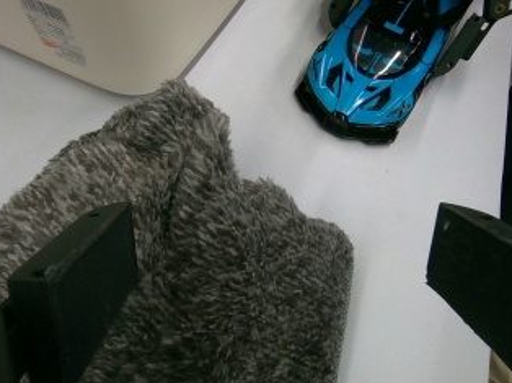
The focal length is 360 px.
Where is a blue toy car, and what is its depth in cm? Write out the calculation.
Pixel: (374, 59)
Edges: (333, 31), (427, 81)
Span in the image = √((427 − 333)² + (81 − 31)²) = 106 px
Real span ≈ 6.4 cm
Depth = focal length × real span / span in the image = 360 × 6.4 / 106 = 21.7 cm
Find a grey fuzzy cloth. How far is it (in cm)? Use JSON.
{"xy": [230, 321], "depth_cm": 10.7}
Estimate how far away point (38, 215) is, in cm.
12.3
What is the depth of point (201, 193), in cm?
10.8
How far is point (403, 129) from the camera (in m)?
0.219
